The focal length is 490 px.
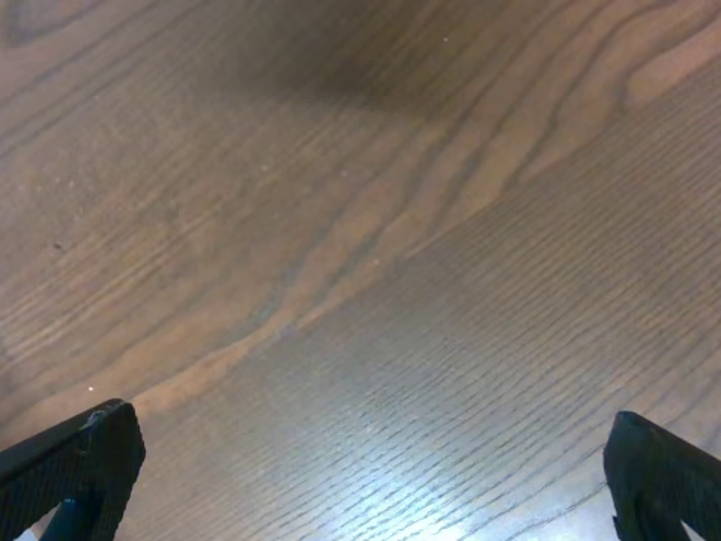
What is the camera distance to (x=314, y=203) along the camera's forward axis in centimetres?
28.2

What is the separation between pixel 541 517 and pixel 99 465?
253mm

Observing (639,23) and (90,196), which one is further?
(90,196)

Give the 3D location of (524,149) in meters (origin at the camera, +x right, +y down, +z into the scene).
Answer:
(0.090, -0.066, 0.265)

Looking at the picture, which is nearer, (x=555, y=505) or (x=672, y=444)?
(x=672, y=444)

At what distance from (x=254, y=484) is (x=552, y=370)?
183mm

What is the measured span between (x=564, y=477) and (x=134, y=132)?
0.319 m

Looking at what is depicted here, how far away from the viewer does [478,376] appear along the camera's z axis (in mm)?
270

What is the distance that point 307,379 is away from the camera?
0.929 feet

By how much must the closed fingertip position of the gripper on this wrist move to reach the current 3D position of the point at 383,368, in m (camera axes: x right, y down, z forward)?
(0.012, 0.021, 0.182)

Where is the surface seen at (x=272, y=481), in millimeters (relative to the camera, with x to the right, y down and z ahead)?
(-52, 124, 286)

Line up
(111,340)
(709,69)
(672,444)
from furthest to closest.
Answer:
(111,340) > (709,69) > (672,444)

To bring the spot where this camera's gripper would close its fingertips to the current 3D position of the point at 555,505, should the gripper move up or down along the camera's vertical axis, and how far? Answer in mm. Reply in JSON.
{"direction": "down", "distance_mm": 94}

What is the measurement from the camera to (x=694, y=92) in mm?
253

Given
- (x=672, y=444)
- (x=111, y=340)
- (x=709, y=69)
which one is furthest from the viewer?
(x=111, y=340)

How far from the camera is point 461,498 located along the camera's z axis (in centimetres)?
27.1

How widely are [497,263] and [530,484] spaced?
0.123 meters

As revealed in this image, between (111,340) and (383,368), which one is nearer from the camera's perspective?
(383,368)

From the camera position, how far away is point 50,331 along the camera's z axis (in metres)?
0.305

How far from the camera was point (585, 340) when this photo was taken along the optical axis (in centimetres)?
26.2

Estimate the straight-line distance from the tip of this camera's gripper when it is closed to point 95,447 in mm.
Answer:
48

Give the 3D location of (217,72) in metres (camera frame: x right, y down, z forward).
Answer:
(-0.085, -0.117, 0.289)

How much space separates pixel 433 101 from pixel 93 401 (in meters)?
0.272

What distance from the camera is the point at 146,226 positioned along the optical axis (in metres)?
0.296

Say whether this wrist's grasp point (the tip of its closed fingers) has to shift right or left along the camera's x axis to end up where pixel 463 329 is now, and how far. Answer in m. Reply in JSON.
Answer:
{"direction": "right", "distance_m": 0.056}

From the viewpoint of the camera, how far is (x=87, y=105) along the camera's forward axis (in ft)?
0.985

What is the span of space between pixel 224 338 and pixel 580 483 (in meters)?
0.216
